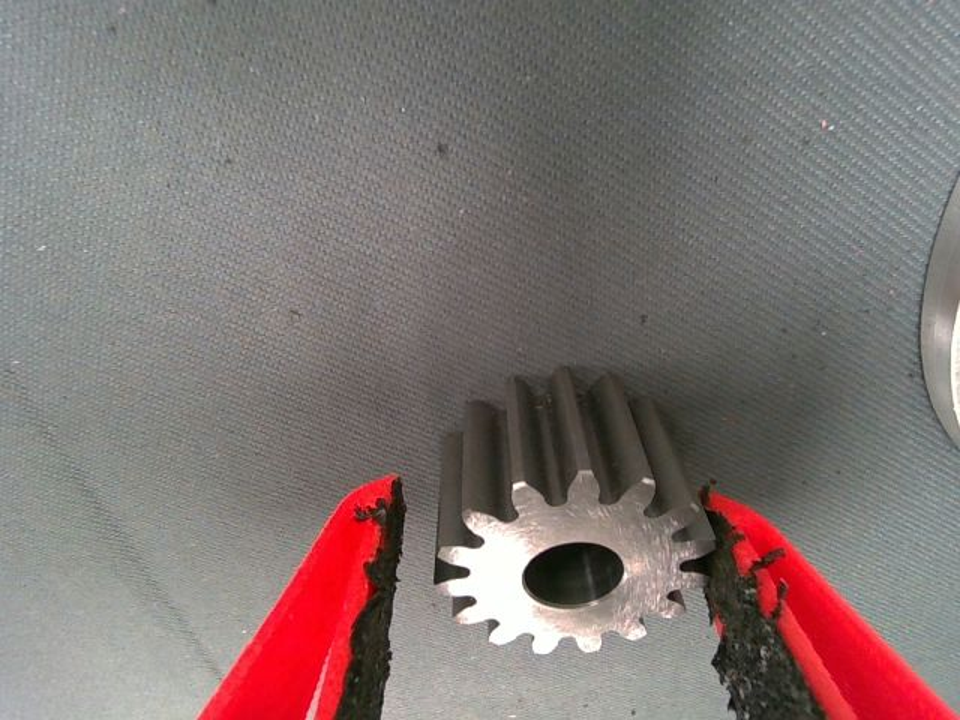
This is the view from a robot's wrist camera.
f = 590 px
How wide is the small bright fine-toothed steel gear from the gripper's point of view?
1.6 inches.
How far into the scene is the small bright fine-toothed steel gear, counting from the camera?
3.1 inches.
